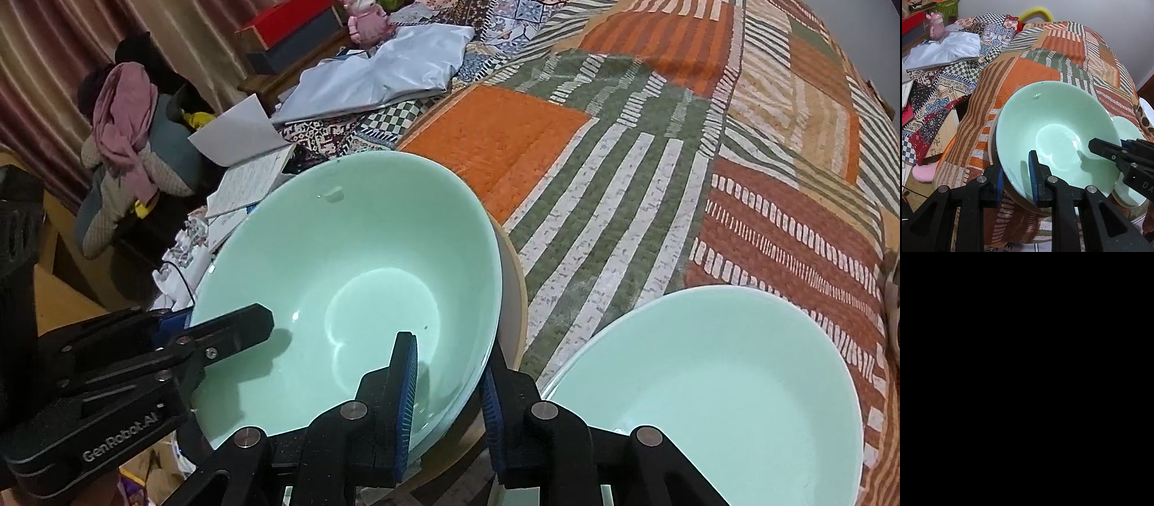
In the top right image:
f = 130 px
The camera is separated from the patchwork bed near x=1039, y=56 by 34.0 cm.
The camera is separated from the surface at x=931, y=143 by 26.6 cm.
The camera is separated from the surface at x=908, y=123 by 30.1 cm.
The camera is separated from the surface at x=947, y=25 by 67.9 cm.
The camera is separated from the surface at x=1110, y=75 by 44.3 cm.
